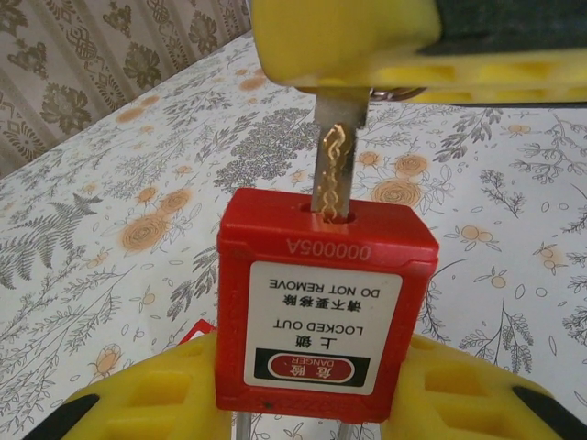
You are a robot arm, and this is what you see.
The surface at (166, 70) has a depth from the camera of 62 centimeters.
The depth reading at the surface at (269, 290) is 6 centimeters.
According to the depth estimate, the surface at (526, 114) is 33 centimeters from the camera.
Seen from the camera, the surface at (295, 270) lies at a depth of 6 centimeters.
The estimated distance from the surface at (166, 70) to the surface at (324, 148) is 65 centimeters.
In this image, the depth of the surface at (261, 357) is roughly 7 centimeters.
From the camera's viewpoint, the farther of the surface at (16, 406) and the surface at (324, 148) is the surface at (16, 406).
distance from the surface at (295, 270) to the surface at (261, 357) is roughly 2 centimeters
